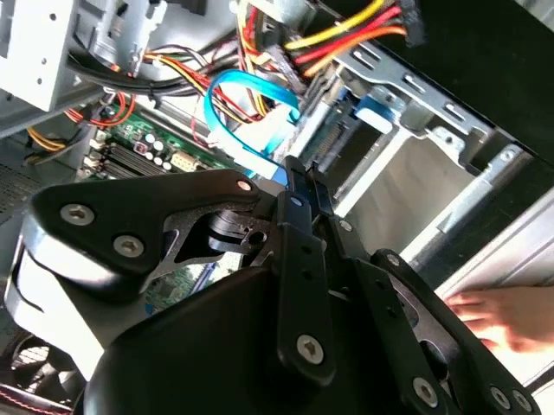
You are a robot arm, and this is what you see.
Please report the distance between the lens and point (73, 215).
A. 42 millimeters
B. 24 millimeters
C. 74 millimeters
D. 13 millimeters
C. 74 millimeters
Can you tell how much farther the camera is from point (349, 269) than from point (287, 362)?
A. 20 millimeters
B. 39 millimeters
B. 39 millimeters
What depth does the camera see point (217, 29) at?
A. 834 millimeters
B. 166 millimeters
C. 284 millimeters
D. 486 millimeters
C. 284 millimeters
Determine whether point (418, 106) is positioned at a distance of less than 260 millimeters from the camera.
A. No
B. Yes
B. Yes
